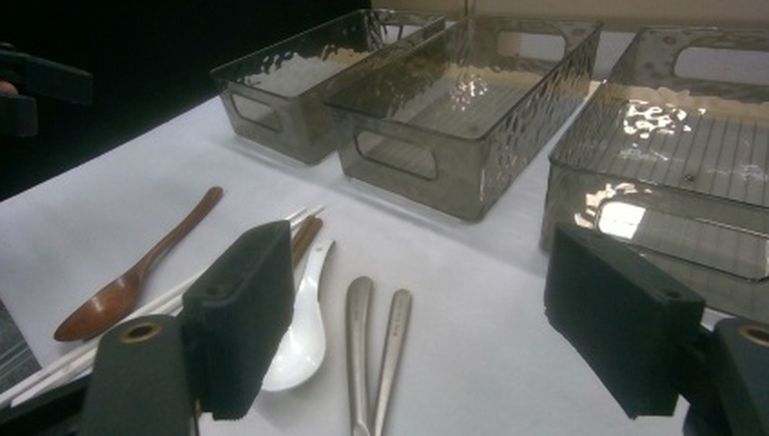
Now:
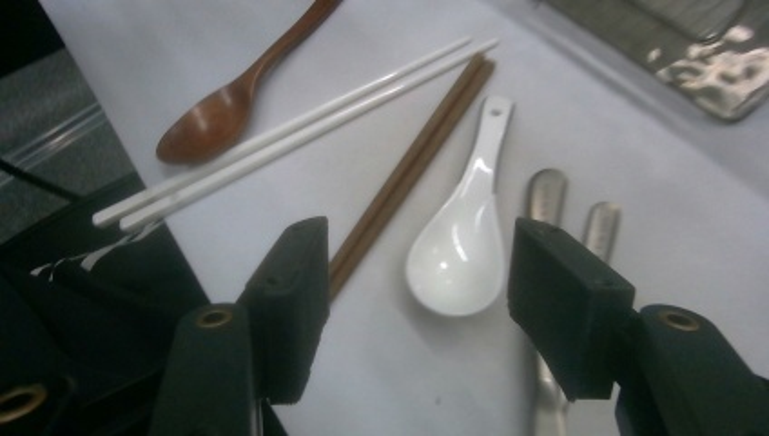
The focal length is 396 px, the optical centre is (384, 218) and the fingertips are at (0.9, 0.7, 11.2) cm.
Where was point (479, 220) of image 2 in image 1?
[307, 321]
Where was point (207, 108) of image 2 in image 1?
[104, 295]
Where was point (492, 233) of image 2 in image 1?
[317, 327]
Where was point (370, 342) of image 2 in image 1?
out of view
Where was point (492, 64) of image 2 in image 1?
[320, 220]
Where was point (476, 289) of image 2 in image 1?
[302, 367]
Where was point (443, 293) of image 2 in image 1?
[277, 377]
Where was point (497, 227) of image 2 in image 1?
[321, 323]
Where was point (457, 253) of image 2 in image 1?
[289, 347]
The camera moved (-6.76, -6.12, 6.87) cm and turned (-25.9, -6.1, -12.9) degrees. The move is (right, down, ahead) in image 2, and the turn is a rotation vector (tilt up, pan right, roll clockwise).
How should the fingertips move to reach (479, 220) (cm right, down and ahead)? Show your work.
Match in image 1: (307, 321)
Lens distortion: small
Without the rotation = (307, 321) rotated by (25.9, 6.1, 12.9) degrees = (350, 125)
Shift in x = 350 - 479 = -129 px
Pixels from centre = 350 - 384 = -34 px
Depth = (focal length * move right - pixels from centre * move ahead) / shift = (396 * (-6.76) - (-34) * 6.87) / (-129) = (-2676.96 - (-233.58)) / (-129) = -2443.38 / (-129) = 18.9 cm
Right of the camera = (x - centre x) * depth / focal length = (479 - 384) * 18.9 / 396 = 4.5 cm
Down from the camera = (y - centre y) * depth / focal length = (220 - 218) * 18.9 / 396 = 0.1 cm
Offset = (right, down, depth) - fingertips = (4.5, 0.1, 18.9) - (0.9, 0.7, 11.2) = (3.6, -0.6, 7.7) cm
Would closing now pinch that exact spot? no
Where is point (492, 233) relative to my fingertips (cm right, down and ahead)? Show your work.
Match in image 1: (317, 327)
Lens distortion: small
Without the rotation = (317, 327) rotated by (25.9, 6.1, 12.9) degrees = (359, 133)
Shift in x = 359 - 492 = -133 px
Pixels from centre = 359 - 384 = -25 px
Depth = (focal length * move right - pixels from centre * move ahead) / shift = (396 * (-6.76) - (-25) * 6.87) / (-133) = (-2676.96 - (-171.75)) / (-133) = -2505.21 / (-133) = 18.8 cm
Right of the camera = (x - centre x) * depth / focal length = (492 - 384) * 18.8 / 396 = 5.1 cm
Down from the camera = (y - centre y) * depth / focal length = (233 - 218) * 18.8 / 396 = 0.7 cm
Offset = (right, down, depth) - fingertips = (5.1, 0.7, 18.8) - (0.9, 0.7, 11.2) = (4.2, 0.0, 7.6) cm
Would closing now pinch that exact spot? no
